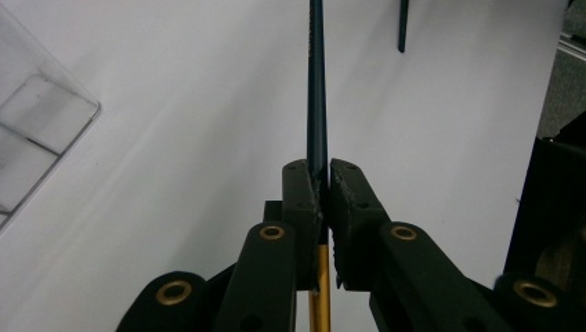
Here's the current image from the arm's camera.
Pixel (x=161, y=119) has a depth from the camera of 205 millimetres.
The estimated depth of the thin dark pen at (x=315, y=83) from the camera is 95 millimetres.
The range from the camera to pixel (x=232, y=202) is 191 millimetres.
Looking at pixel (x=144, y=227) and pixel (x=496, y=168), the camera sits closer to pixel (x=144, y=227).
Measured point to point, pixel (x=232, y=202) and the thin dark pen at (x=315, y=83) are 117 millimetres apart.
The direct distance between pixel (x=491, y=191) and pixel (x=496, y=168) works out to 19 millimetres.
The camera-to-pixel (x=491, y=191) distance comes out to 208 millimetres.
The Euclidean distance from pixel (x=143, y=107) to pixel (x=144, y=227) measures 83 millimetres.
